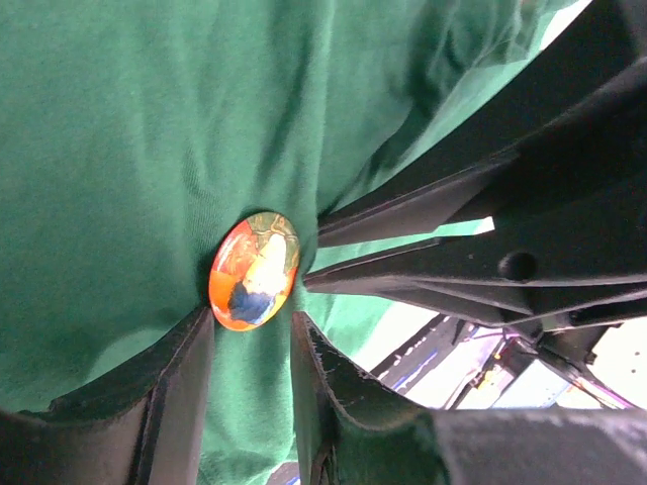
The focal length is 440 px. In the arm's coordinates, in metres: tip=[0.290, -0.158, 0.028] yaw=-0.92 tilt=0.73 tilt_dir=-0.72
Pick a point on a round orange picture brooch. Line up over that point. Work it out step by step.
Round orange picture brooch: at (254, 268)
Spot straight below the gripper: (243, 308)
Error right in the picture ≈ 0.007 m
Error up in the picture ≈ 0.014 m
Picture right, in the arm's axes = (cos(yaw), sin(yaw)) = (cos(-0.92), sin(-0.92)) = (0.606, -0.796)
Picture up, in the arm's axes = (-sin(yaw), cos(yaw)) = (0.796, 0.606)
Move = error right × picture right + error up × picture up = 0.007 × (0.606, -0.796) + 0.014 × (0.796, 0.606) = (0.015, 0.003) m
New position = tip + move = (0.290, -0.158) + (0.015, 0.003) = (0.305, -0.155) m
Distance to move = √(0.015² + 0.003²) = 0.015 m
Lined up before moving (within 0.02 m)? 0.015 < 0.02, so yes
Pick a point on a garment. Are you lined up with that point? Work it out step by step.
Garment: at (73, 131)
Spot straight below the gripper: (243, 308)
Error right in the picture ≈ -0.035 m
Error up in the picture ≈ 0.073 m
Picture right, in the arm's axes = (cos(yaw), sin(yaw)) = (cos(-0.92), sin(-0.92)) = (0.606, -0.796)
Picture up, in the arm's axes = (-sin(yaw), cos(yaw)) = (0.796, 0.606)
Move = error right × picture right + error up × picture up = -0.035 × (0.606, -0.796) + 0.073 × (0.796, 0.606) = (0.037, 0.072) m
New position = tip + move = (0.290, -0.158) + (0.037, 0.072) = (0.327, -0.086) m
Distance to move = √(0.037² + 0.072²) = 0.081 m
Lined up (within 0.02 m)? 0.081 ≥ 0.02, so no
